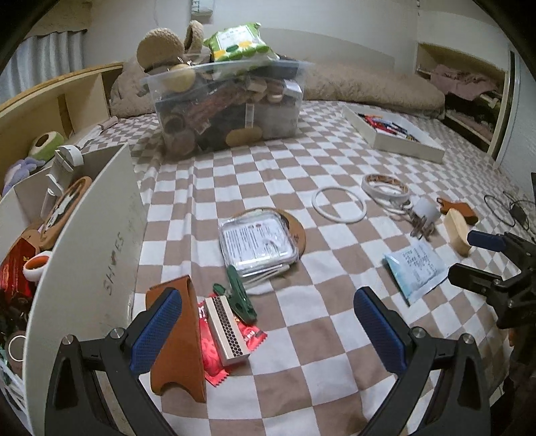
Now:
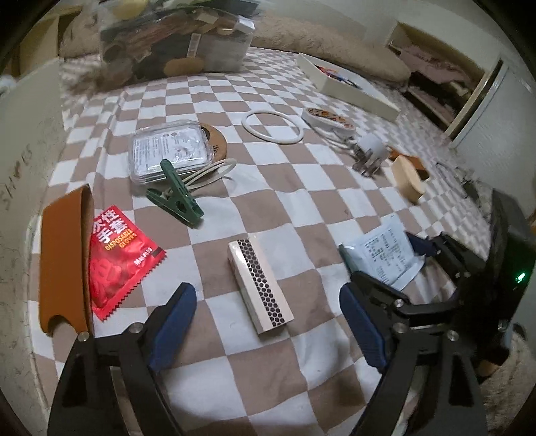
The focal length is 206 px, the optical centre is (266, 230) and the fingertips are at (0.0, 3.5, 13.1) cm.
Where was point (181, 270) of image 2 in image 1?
[279, 346]
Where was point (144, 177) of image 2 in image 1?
[241, 271]
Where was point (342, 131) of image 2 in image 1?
[398, 199]
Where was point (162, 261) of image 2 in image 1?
[264, 340]
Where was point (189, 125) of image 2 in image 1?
[269, 215]
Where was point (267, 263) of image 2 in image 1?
[345, 337]
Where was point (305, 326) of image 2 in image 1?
[370, 382]
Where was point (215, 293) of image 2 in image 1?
[308, 361]
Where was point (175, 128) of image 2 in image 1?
[258, 219]
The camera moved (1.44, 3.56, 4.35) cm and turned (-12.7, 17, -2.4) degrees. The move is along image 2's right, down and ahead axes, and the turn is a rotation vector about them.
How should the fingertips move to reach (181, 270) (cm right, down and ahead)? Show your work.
Same point in image 1: (279, 346)
Lens distortion: too large to triangulate
Estimated depth ≈ 12.1 cm
Right of the camera ≈ -5.3 cm
Down from the camera ≈ 2.6 cm
From the fingertips = (right, down, depth) - fingertips = (-5.3, 2.6, 12.1) - (0.0, 3.5, 13.1) = (-5.3, -0.9, -1.0) cm
If I closed now, would that point be between the fingertips? no
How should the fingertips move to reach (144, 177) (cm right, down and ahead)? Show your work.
Same point in image 1: (241, 271)
Lens distortion: too large to triangulate
Estimated depth ≈ 13.6 cm
Right of the camera ≈ -9.4 cm
Down from the camera ≈ -4.1 cm
From the fingertips = (right, down, depth) - fingertips = (-9.4, -4.1, 13.6) - (0.0, 3.5, 13.1) = (-9.4, -7.6, 0.5) cm
If I closed now, would that point be between the fingertips? no
